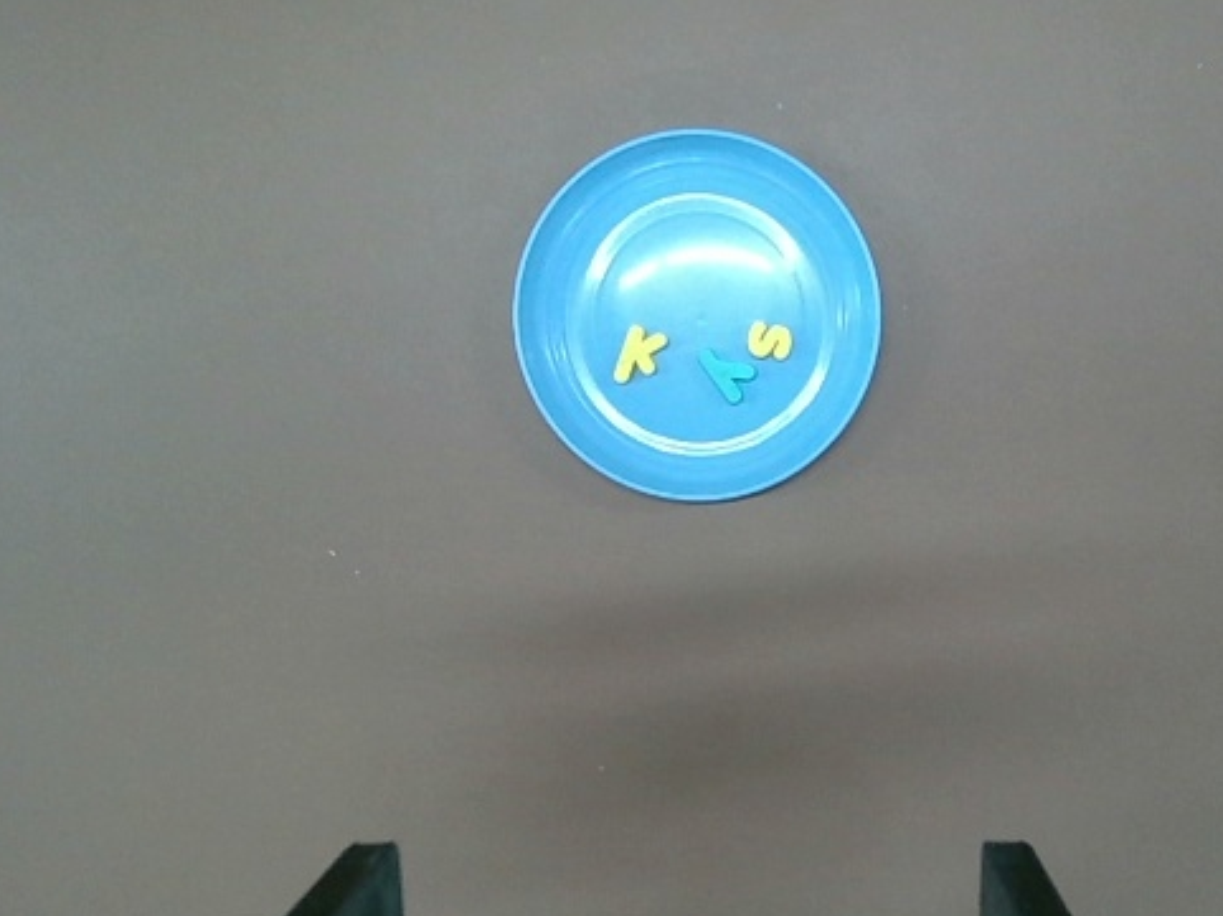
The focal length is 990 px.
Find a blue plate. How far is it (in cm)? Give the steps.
Pixel: (693, 315)
Endpoints: (697, 130), (697, 501)
Size in the image = 501 - 130 = 371 px
True size: about 19.9 cm
Depth = focal length * true size / size in the image = 990 * 19.9 / 371 = 53.1 cm
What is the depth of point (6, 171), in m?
0.539
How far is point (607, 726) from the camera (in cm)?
58.3
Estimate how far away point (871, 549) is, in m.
0.570
